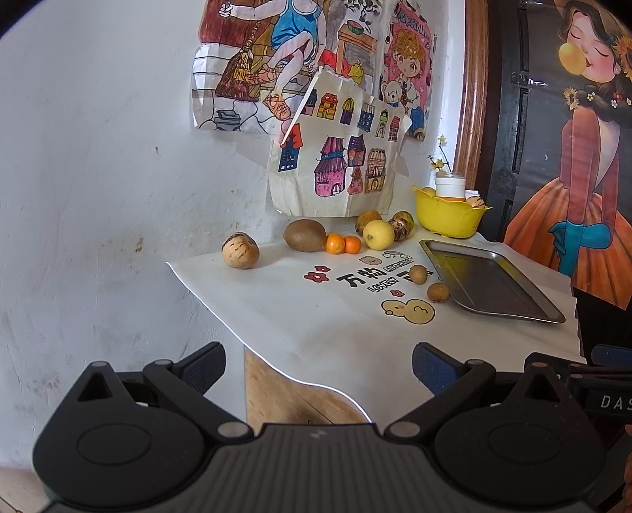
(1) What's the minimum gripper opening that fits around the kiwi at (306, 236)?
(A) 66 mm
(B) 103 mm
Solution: A
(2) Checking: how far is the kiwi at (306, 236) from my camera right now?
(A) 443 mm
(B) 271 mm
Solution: A
